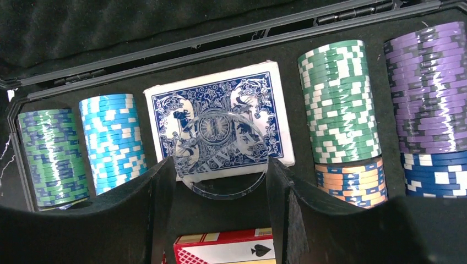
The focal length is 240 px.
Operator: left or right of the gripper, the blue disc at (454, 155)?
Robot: Right
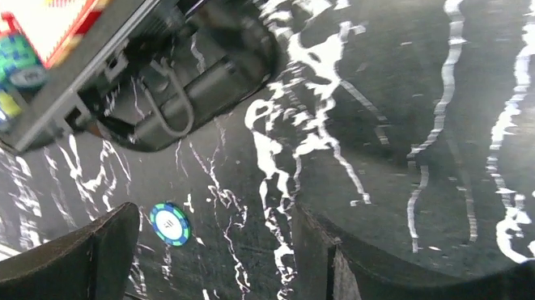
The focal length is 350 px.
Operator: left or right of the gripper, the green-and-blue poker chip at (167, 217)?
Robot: Left
